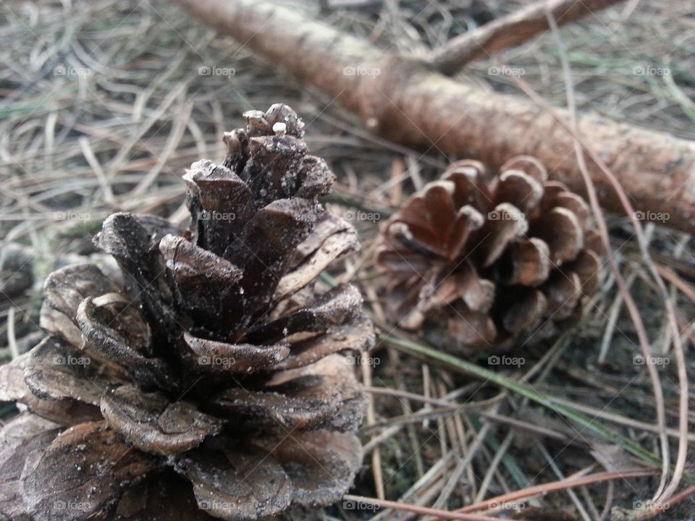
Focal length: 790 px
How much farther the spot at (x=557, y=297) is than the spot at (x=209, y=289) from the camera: 53 mm.
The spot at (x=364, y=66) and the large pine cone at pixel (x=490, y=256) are 103 mm apart.
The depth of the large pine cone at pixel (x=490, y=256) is 211 mm.
